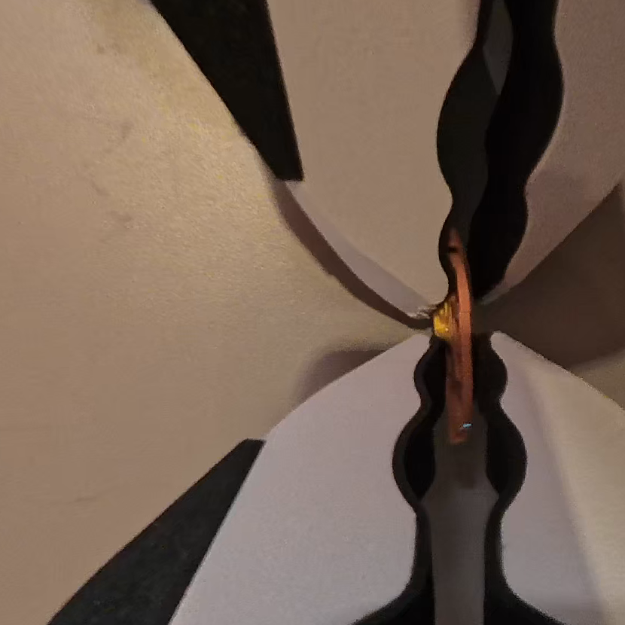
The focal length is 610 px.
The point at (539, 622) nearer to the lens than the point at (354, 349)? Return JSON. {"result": true}
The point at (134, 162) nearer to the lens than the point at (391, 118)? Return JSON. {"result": false}
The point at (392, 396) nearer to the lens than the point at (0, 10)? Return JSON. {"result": true}
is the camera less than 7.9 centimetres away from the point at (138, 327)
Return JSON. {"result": false}
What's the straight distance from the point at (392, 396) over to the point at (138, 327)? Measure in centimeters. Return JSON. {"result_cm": 7.4}
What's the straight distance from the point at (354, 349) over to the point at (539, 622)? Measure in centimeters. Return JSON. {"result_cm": 9.9}
